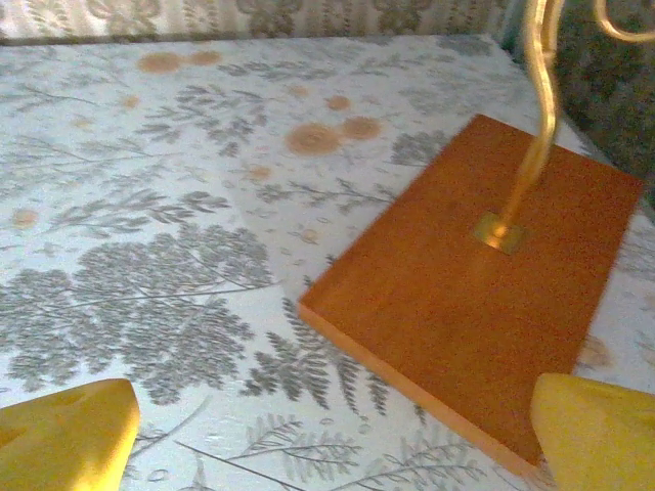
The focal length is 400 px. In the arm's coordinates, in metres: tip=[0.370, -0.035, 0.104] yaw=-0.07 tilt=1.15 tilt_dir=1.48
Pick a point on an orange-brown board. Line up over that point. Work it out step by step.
Orange-brown board: pixel (481, 297)
Going straight down, the gripper lands at: (326, 478)
Offset right in the image ≈ 0.078 m
Offset up in the image ≈ 0.077 m
Image right, in the arm's axes = (cos(yaw), sin(yaw)) = (cos(-0.07), sin(-0.07)) = (0.998, -0.070)
Image up, in the arm's axes = (-sin(yaw), cos(yaw)) = (0.070, 0.998)
Move = offset right × image right + offset up × image up = 0.078 × (0.998, -0.070) + 0.077 × (0.070, 0.998) = (0.083, 0.071) m
Target = tip + move = (0.370, -0.035) + (0.083, 0.071) = (0.453, 0.036) m
Length of the move = √(0.083² + 0.071²) = 0.109 m
Lined up before the move (within 0.02 m)? 0.109 ≥ 0.02, so no
